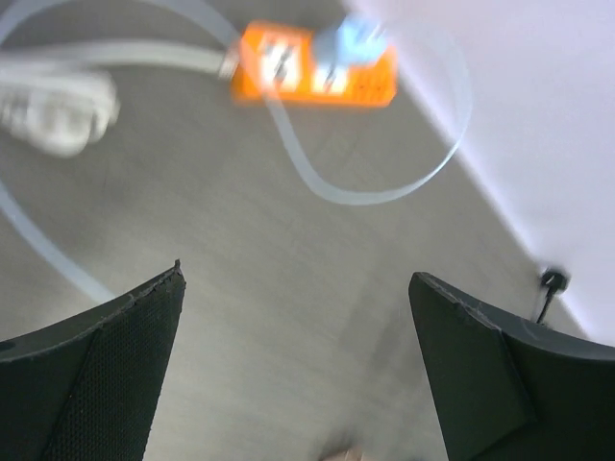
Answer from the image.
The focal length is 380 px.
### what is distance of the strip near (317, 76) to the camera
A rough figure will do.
318 mm

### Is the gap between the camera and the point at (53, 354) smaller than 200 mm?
yes

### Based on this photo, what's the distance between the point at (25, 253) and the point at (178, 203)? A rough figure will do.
104 mm

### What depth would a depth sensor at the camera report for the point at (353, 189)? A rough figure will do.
391 mm

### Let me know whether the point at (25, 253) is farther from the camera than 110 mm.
yes

